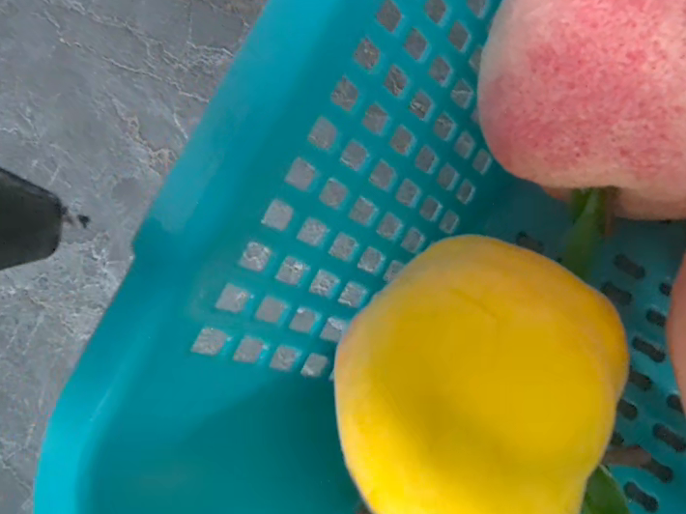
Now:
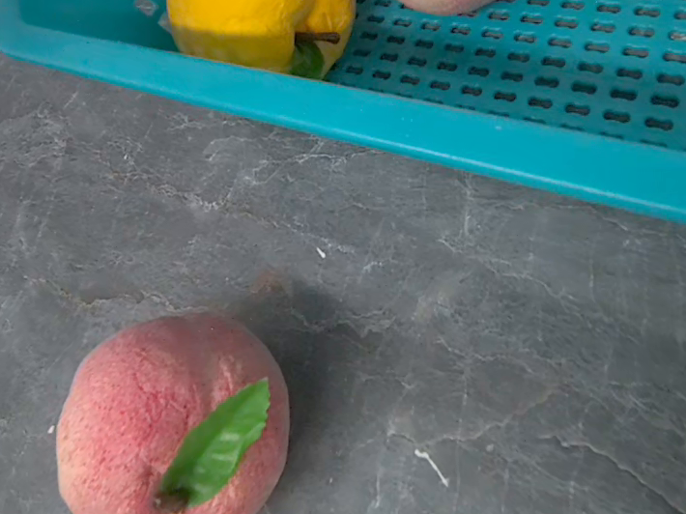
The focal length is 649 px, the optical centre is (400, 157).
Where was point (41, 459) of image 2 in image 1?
out of view
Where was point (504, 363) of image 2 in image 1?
out of view
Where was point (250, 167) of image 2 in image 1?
out of view
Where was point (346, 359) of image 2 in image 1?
out of view
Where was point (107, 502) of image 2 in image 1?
out of view
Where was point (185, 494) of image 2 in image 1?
out of view
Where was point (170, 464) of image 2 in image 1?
out of view
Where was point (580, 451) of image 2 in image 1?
out of view
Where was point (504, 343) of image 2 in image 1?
out of view
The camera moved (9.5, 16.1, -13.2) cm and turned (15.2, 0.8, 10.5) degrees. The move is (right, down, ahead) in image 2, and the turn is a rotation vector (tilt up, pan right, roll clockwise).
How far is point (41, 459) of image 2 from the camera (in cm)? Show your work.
Match in image 1: out of view, so can't triangulate
Depth by eye ≈ 28.7 cm
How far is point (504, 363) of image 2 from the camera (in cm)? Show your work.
Match in image 1: out of view, so can't triangulate
Depth by eye ≈ 22.9 cm
